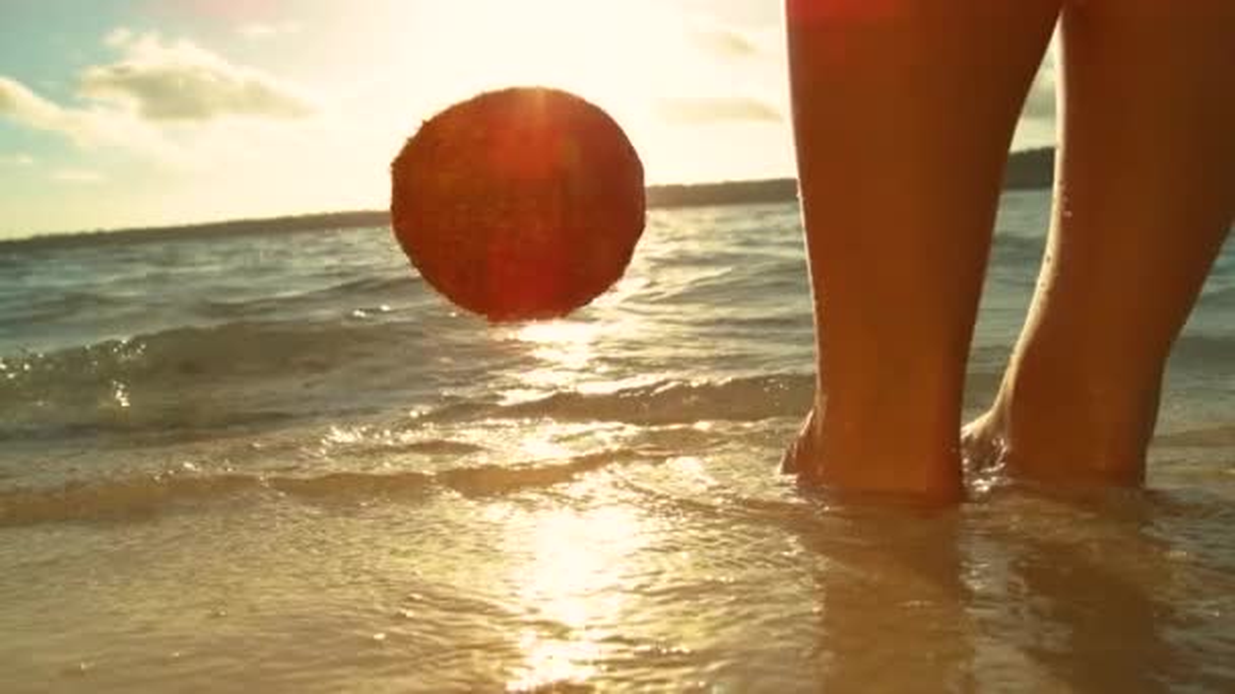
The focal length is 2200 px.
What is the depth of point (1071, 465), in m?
1.03
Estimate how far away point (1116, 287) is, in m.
1.01
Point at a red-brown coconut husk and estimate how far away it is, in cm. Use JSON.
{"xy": [518, 203], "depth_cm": 107.6}
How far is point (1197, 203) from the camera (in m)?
1.00
